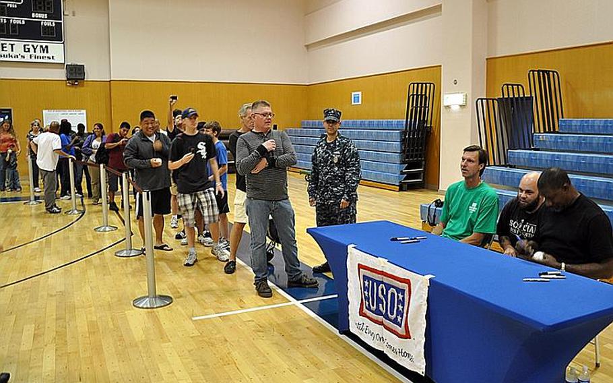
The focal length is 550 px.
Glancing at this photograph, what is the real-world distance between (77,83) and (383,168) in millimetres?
9078

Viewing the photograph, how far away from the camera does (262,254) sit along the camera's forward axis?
485 cm

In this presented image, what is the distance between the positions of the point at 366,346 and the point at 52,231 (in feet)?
19.2

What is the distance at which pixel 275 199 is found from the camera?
189 inches

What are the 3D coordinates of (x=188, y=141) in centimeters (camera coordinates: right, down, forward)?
(-121, -51, 568)

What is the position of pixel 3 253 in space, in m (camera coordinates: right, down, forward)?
(-3.62, 0.73, 6.60)

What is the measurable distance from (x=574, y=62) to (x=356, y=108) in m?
7.06

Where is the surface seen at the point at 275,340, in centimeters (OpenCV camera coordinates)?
(-22, 106, 396)

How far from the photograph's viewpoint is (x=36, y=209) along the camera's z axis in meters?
9.99

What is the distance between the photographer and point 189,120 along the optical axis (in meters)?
5.62

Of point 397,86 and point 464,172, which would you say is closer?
point 464,172

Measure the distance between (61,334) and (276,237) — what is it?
7.06ft

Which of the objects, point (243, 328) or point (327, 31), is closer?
point (243, 328)

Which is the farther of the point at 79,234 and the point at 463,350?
the point at 79,234

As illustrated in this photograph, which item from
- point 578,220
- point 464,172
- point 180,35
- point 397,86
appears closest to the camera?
point 578,220

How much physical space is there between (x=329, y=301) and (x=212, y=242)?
238 cm

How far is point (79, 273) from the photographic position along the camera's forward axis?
18.9 feet

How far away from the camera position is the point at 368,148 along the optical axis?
44.1 feet

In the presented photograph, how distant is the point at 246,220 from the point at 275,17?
13.6 m

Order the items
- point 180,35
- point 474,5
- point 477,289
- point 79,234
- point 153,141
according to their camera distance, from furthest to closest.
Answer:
point 180,35
point 474,5
point 79,234
point 153,141
point 477,289

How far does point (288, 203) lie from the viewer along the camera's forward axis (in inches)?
193

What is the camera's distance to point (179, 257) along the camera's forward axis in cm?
634

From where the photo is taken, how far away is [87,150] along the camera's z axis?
35.1 ft
